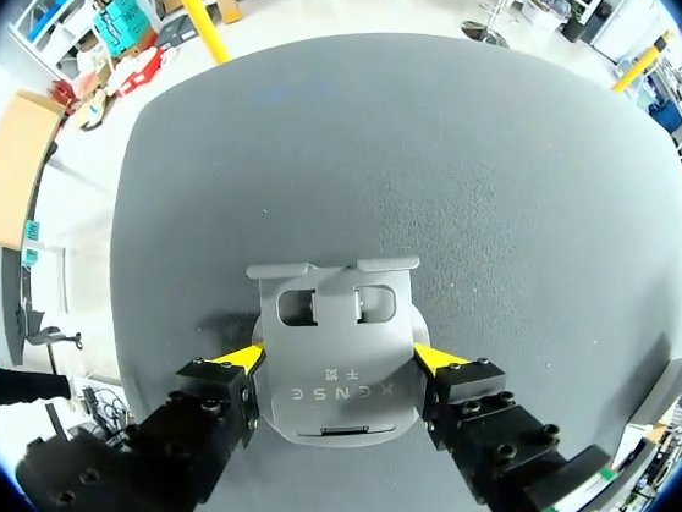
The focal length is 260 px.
The surface at [388, 88] — depth? Use a full sentence. Seen from the camera, the surface at [388, 88] lies at a depth of 152mm.
What depth does the camera see the grey metal phone stand at [337, 345] at? Use a full sentence. The grey metal phone stand at [337, 345] lies at roughly 96mm from the camera.
Depth of the surface at [532, 83] from the viewer? Use a full sentence. The z-distance from the camera to the surface at [532, 83] is 154mm.
Give the depth of the surface at [512, 121] relative to the camera. Use a full sentence. From where the picture was taken, the surface at [512, 121] is about 148mm away.
Let me know the depth of the surface at [258, 277]. Use a full sentence. Along the camera's viewing axis, the surface at [258, 277] is 96mm out.
please estimate depth for the surface at [438, 104]
Use a full sentence. From the lens, the surface at [438, 104] is about 150mm away.
